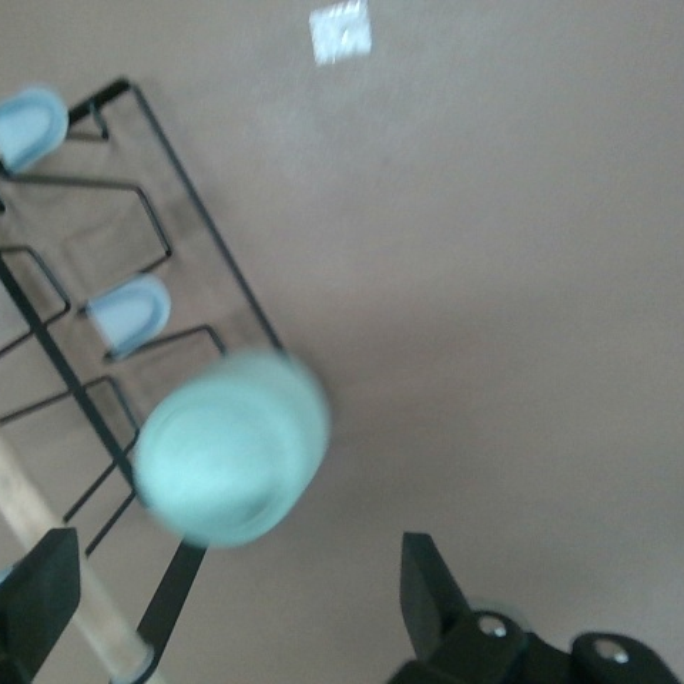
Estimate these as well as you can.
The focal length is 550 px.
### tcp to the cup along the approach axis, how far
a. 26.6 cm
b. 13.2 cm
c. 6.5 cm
c. 6.5 cm

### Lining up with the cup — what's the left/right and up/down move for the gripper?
Left: 0.8 cm and up: 1.0 cm

